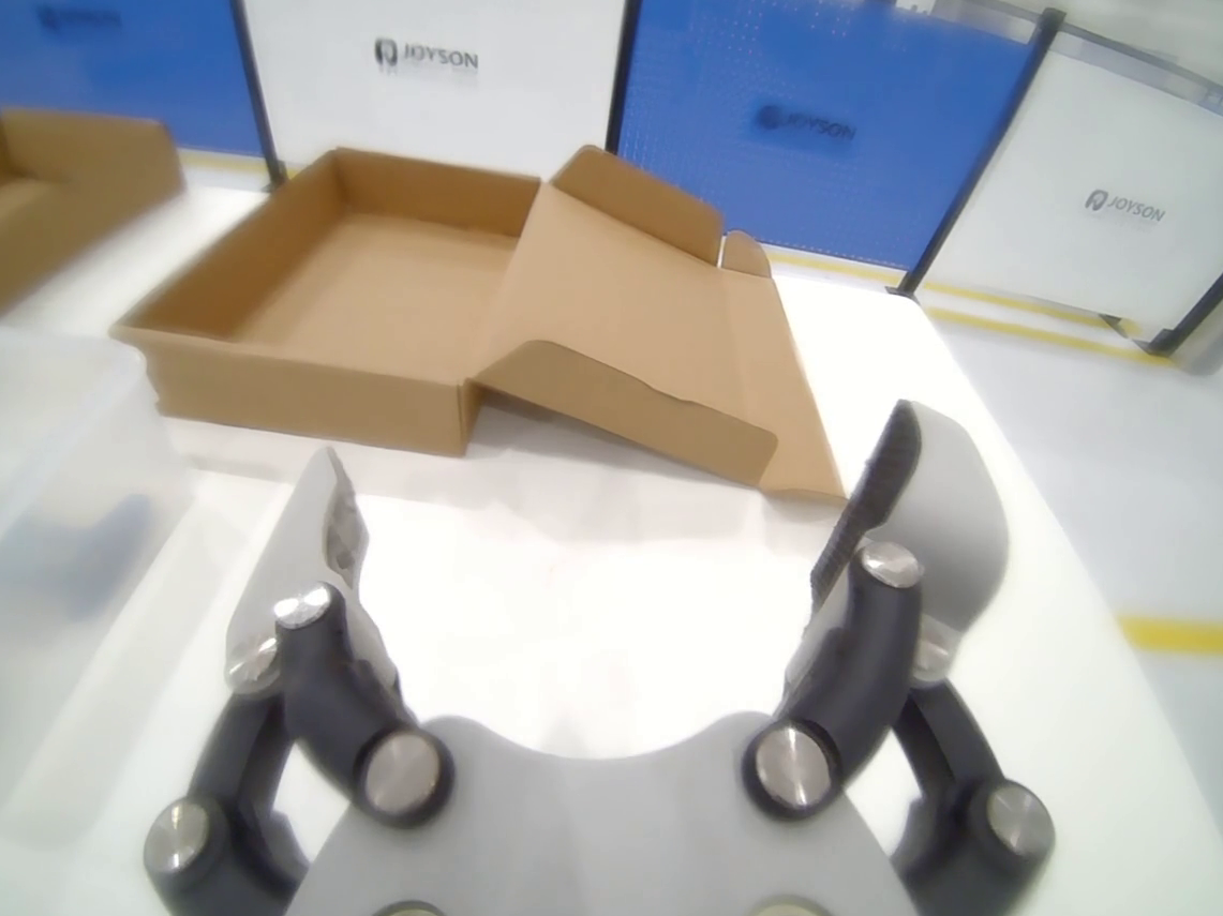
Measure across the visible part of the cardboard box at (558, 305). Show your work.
Physical span ≈ 49.0 cm
Endpoints: (196, 263), (788, 332)
Span in pixels = √((788 - 196)² + (332 - 263)²) = 596 px
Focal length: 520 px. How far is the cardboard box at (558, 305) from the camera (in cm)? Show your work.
Distance from the camera = focal length × physical span / span in pixels = 520 × 49.0 / 596 = 42.8 cm
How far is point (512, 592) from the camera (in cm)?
28.4
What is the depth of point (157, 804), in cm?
19.9
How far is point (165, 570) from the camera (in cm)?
26.5
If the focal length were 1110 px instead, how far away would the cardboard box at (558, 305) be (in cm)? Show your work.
Distance from the camera = focal length × physical span / span in pixels = 1110 × 49.0 / 596 = 91.3 cm
